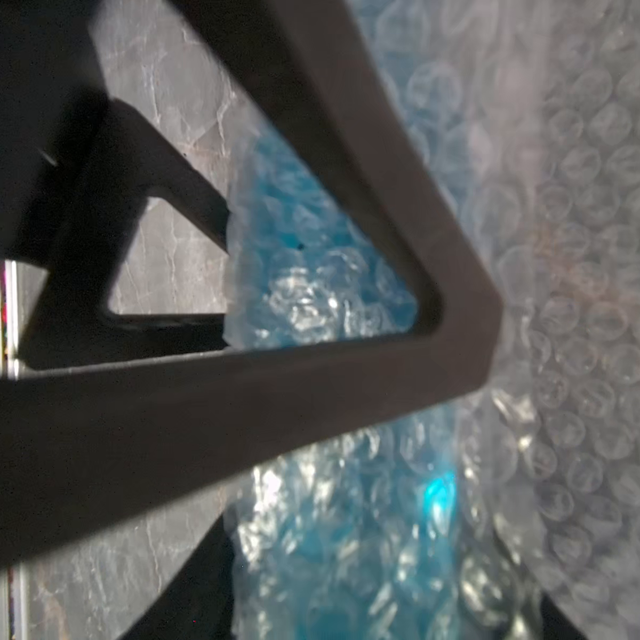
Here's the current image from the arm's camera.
Input: Exercise: find the lateral displacement from the fingertips to the bubble wrap at pixel (x=634, y=138). A rough figure will do. Don't use digits.
Output: Right by seven centimetres
Input: In the camera's picture, would you move the gripper up or down to point at the bubble wrap at pixel (x=634, y=138)?
Output: Up
Input: Forward gap along the gripper's pointing direction between gripper tips and the bubble wrap at pixel (x=634, y=138)? A rough figure will do. Don't use digits.
Output: Four centimetres
